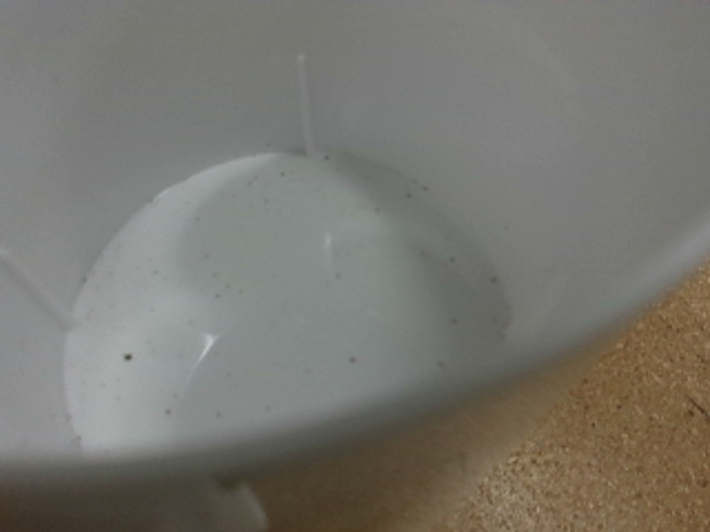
By my estimate, pixel <655, 457> is 23 cm from the camera.
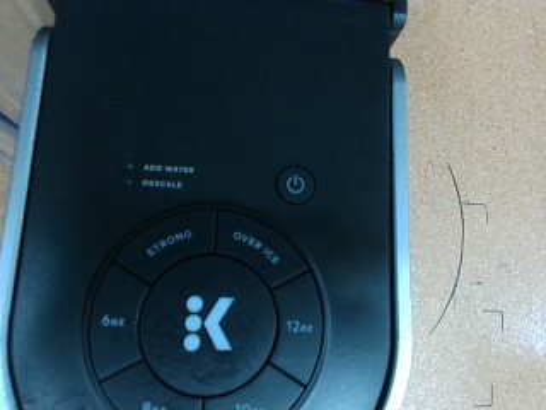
By my estimate, pixel <400, 50> is 51 cm from the camera.
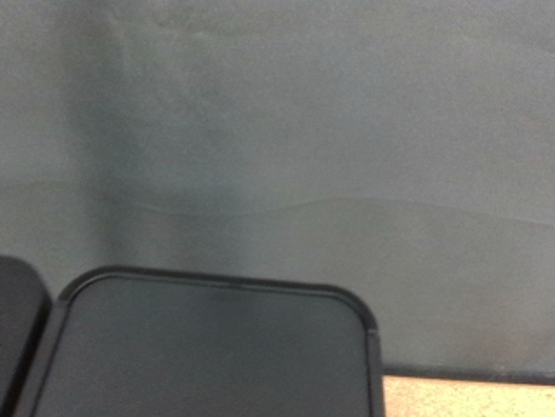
By my estimate, pixel <378, 315> is 47 cm from the camera.
